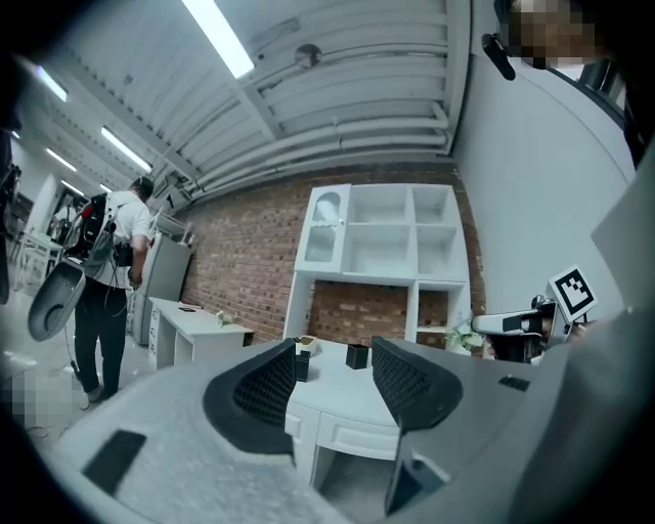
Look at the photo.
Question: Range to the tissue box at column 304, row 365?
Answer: about 53 centimeters

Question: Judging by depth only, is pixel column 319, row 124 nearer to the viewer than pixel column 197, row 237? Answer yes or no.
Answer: yes

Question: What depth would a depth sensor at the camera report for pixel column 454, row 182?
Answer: about 113 centimeters

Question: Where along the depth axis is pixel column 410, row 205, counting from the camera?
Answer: about 86 centimeters

